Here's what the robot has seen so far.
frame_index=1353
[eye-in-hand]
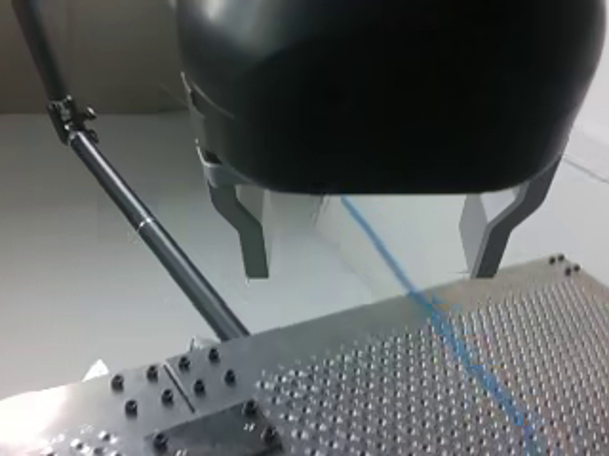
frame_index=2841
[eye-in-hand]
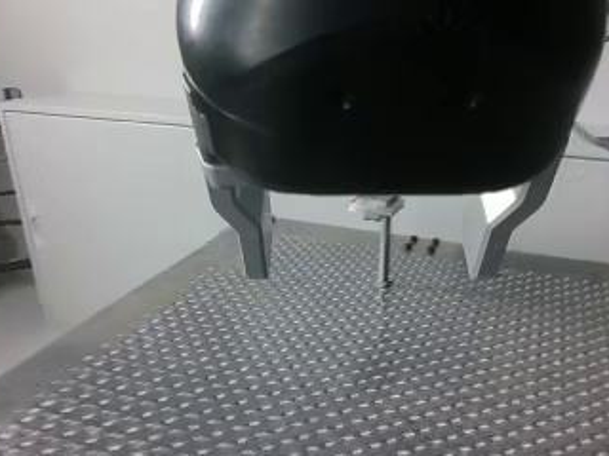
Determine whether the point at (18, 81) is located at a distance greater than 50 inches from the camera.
Yes.
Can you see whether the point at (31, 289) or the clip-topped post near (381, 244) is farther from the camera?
The point at (31, 289), I'd say.
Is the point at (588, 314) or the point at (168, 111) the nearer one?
The point at (588, 314) is nearer.
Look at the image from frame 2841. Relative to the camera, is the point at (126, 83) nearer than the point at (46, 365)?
No.
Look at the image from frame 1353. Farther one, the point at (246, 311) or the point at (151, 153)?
The point at (151, 153) lies farther out.
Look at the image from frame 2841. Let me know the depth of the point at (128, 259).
Looks like 62.6 inches.
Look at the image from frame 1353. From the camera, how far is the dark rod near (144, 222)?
Roughly 29.0 inches.
